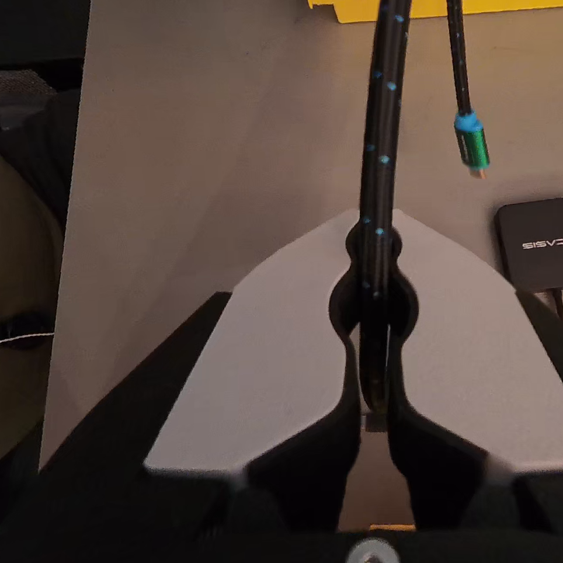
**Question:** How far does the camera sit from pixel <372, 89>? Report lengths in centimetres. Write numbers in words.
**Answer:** Nine centimetres.

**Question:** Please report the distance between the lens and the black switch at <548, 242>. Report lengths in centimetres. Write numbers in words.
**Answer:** Twenty-eight centimetres.

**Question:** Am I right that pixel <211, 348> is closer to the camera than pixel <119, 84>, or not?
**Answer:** Yes.

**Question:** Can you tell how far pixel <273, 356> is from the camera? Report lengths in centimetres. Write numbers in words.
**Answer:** Eight centimetres.

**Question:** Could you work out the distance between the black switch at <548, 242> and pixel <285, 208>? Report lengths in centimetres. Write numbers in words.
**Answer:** Eighteen centimetres.

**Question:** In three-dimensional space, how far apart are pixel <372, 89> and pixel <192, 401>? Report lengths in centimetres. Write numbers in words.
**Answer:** Seven centimetres.

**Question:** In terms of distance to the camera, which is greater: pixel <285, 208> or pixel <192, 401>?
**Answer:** Pixel <285, 208>.

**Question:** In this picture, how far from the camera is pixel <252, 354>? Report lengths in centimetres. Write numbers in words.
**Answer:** Nine centimetres.

